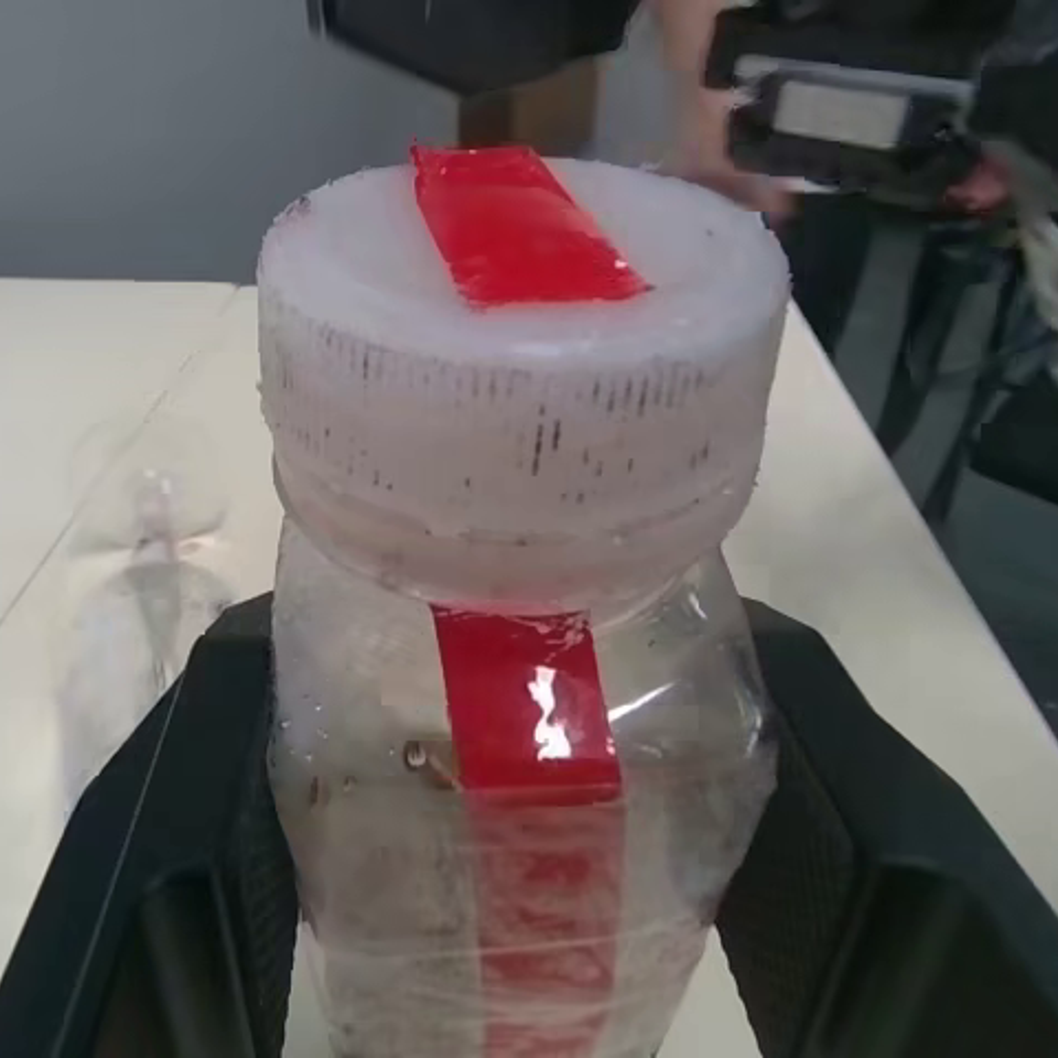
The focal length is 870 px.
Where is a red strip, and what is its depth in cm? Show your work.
Pixel: (536, 759)
Edge pixels: (473, 836), (622, 818)
Apparent size = sqrt((622 - 473)^2 + (836 - 818)^2) = 150 px
Real size ≈ 1.0 cm
Depth = focal length * real size / apparent size = 870 * 1.0 / 150 = 5.8 cm
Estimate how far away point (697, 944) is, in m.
0.075
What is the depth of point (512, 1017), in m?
0.074
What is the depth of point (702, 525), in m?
0.061
